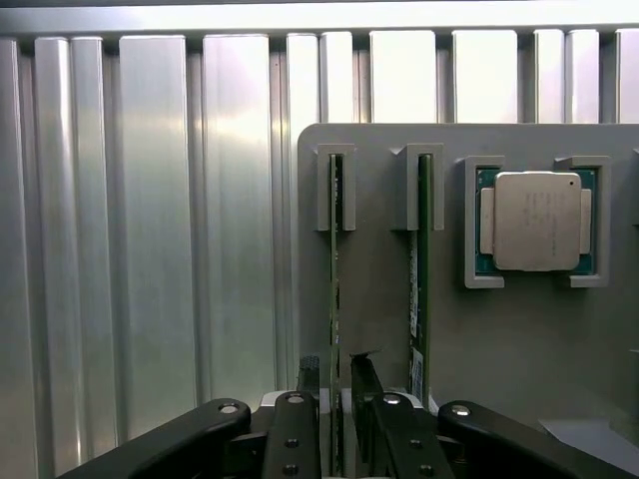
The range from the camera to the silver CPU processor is 16.9 cm.
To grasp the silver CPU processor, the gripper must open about 4.8 cm.
